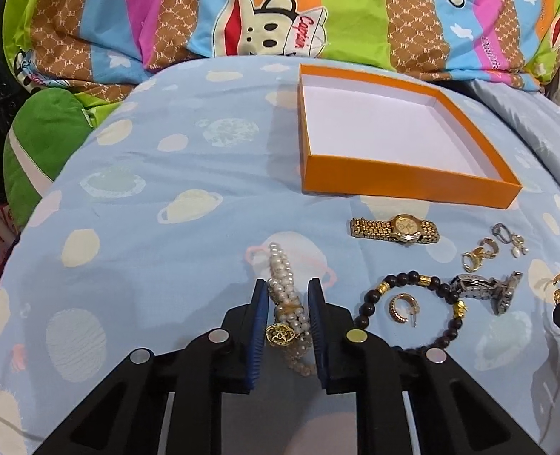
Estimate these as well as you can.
What is the depth value of the spot at pixel [180, 205]? Use mm. A rough figure will do.
171
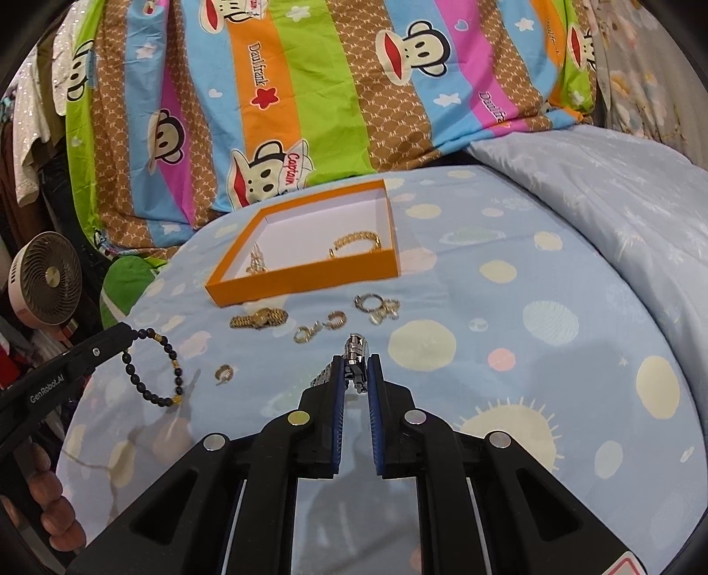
What is the depth value of the spot at pixel [328, 301]? Use mm. A rough figure will do.
246
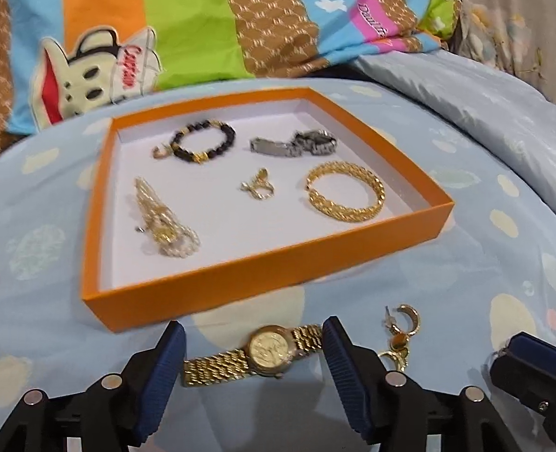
What is the depth value of the colourful monkey-print quilt @ [157, 25]? Use mm. A rough figure will do.
342
